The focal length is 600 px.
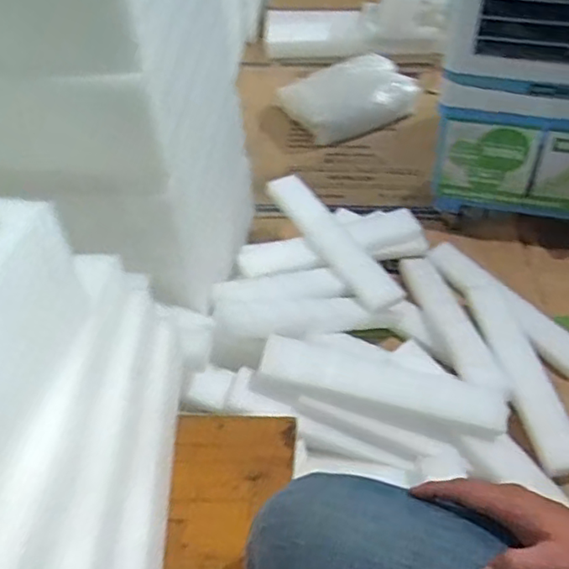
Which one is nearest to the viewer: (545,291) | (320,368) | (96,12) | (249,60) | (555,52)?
(96,12)

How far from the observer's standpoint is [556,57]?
112.8 centimetres

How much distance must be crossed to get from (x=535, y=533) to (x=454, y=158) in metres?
1.034

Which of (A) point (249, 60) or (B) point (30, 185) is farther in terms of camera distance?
(A) point (249, 60)

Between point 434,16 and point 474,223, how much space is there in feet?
3.486

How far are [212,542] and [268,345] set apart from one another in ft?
1.185

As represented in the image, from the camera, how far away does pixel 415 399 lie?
0.986 meters

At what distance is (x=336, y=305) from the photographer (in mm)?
1156

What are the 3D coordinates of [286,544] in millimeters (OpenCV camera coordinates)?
(2, 206, 480)

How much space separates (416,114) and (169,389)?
1.435 m

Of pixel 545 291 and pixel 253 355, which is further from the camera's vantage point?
pixel 545 291

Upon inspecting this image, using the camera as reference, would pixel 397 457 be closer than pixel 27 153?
No

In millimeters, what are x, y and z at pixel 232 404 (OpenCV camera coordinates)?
(-82, 194, 987)

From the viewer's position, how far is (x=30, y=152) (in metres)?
0.822

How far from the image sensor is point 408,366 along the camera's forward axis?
103.2 centimetres

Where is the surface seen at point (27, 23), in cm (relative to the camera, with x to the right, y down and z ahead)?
(-29.1, -29.7, 69.9)

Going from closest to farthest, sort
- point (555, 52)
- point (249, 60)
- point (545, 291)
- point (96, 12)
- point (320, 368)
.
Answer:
point (96, 12) → point (320, 368) → point (555, 52) → point (545, 291) → point (249, 60)

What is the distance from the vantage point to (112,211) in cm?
87.4

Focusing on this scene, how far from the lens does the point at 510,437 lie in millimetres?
999

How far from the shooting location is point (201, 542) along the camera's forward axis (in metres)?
0.668

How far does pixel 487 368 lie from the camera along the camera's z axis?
45.96 inches

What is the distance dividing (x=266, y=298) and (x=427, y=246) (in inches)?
18.83

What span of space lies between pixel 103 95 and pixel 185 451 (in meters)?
0.451
